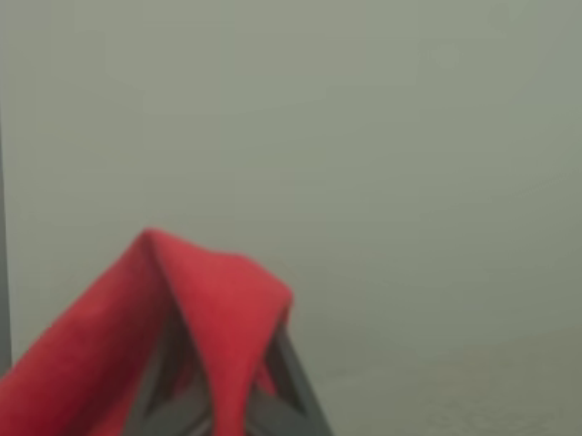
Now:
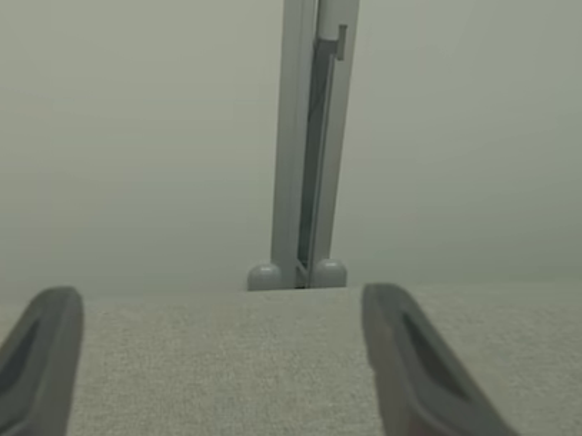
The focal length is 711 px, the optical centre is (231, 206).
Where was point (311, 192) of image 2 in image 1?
out of view
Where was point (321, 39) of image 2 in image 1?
out of view
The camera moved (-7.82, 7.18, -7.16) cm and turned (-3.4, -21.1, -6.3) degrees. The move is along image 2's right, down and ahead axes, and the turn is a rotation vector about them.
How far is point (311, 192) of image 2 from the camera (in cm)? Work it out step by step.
Same point in image 1: out of view, so can't triangulate
Depth by eye: about 79.0 cm
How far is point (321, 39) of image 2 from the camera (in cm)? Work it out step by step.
Same point in image 1: out of view, so can't triangulate
Depth by eye: about 70.9 cm
